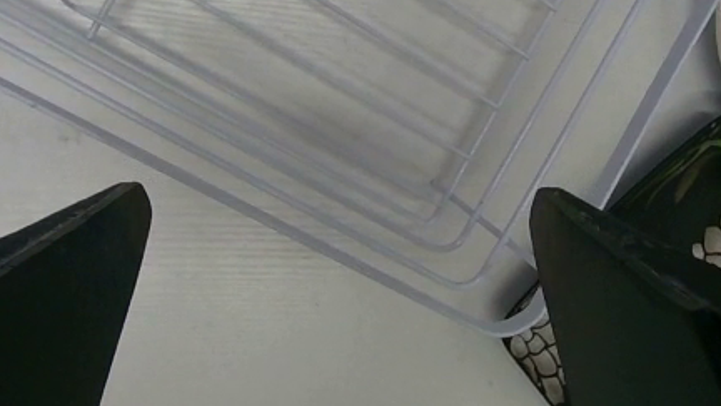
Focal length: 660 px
The black floral plate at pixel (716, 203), left of the hand or right of it? Return JSON. Answer: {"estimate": "right"}
What's the camera depth reading for the black floral plate, in millimeters? Return JSON. Answer: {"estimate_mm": 389}
